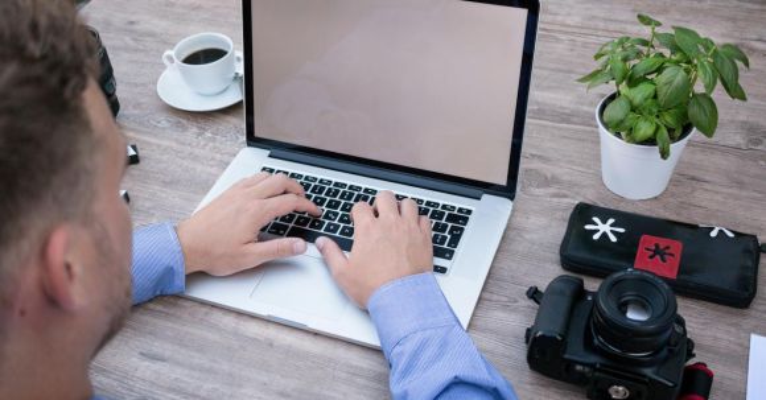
Query: What's the depth of the black zippered pouch in this frame?
(A) 38 cm (B) 20 cm (C) 75 cm (D) 146 cm
Result: D
Query: Camera-to-shirt cuff at (408, 309) range?
(A) 288 cm (B) 69 cm (C) 141 cm
Result: C
Query: What's the grasp width for the camera lens?
(A) 8 cm (B) 38 cm (C) 18 cm (D) 4 cm
Result: A
Query: Whats the length of the laptop keyboard
(A) 40 cm (B) 63 cm (C) 25 cm (D) 16 cm
Result: C
Query: Jaw opening for the white flower pot?
(A) 12 cm (B) 26 cm
Result: A
